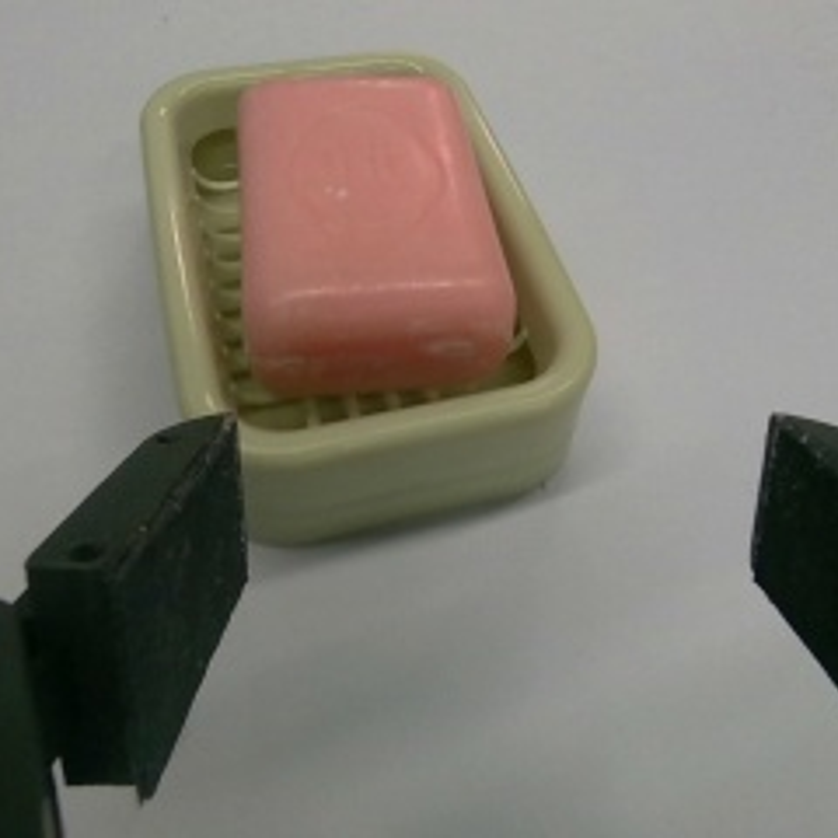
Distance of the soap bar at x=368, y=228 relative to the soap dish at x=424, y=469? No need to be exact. 48mm.
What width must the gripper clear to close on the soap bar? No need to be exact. 51mm.
